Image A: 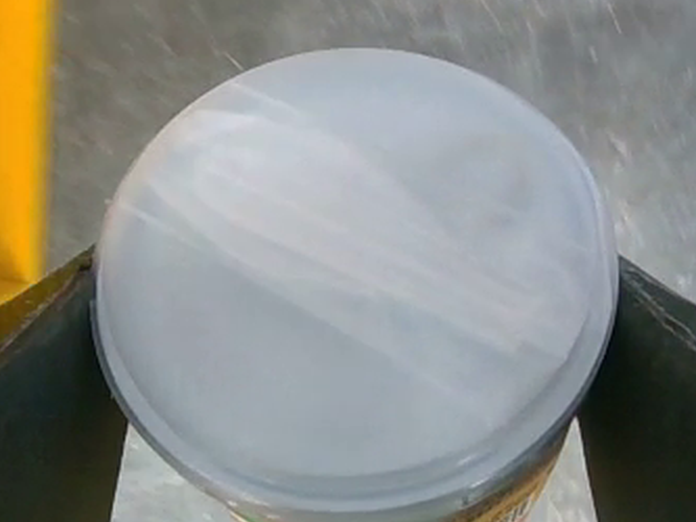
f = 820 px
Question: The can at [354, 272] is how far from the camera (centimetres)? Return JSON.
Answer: {"answer_cm": 11.3}

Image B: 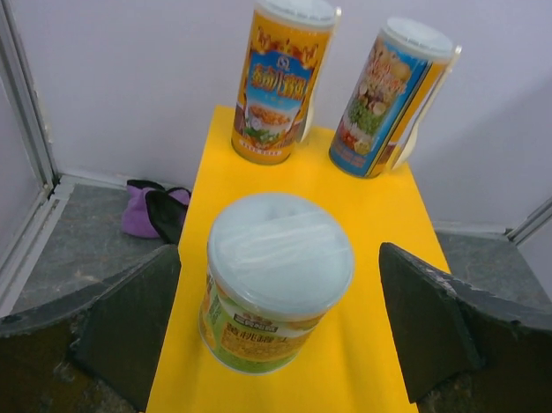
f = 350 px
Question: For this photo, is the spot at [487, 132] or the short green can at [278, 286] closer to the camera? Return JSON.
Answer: {"answer": "short green can at [278, 286]"}

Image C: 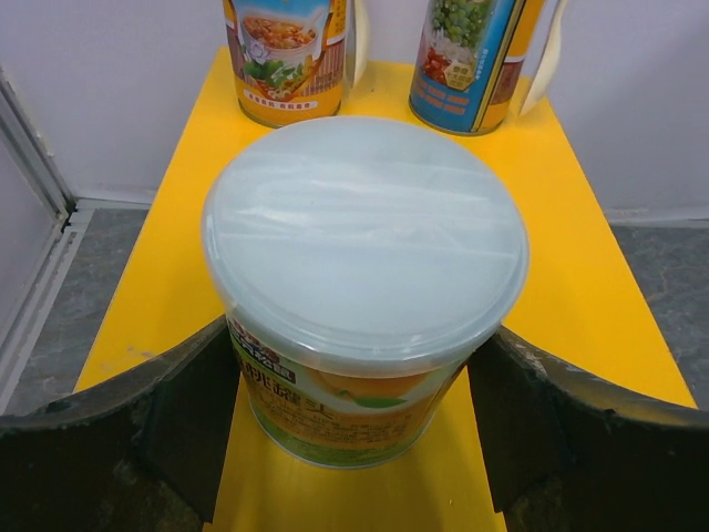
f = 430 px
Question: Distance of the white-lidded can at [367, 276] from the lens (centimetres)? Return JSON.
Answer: {"answer_cm": 8.5}

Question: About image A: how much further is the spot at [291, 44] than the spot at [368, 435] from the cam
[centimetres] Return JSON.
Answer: {"answer_cm": 26.6}

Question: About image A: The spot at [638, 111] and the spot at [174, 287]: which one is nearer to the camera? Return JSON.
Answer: {"answer": "spot at [174, 287]"}

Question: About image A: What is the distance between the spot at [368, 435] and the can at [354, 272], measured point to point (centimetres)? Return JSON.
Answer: {"answer_cm": 2.2}

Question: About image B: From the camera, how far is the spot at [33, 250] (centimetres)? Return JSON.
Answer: {"answer_cm": 59.6}

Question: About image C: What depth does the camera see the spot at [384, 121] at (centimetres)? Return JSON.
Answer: {"answer_cm": 11.8}

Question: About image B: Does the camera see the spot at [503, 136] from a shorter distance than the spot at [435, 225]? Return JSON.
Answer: {"answer": true}

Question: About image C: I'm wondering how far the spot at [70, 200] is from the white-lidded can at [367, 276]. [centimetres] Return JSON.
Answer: {"answer_cm": 74.6}

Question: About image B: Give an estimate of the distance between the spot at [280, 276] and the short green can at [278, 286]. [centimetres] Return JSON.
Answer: {"answer_cm": 0.5}

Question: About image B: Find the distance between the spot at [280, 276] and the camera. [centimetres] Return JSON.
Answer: {"answer_cm": 15.8}

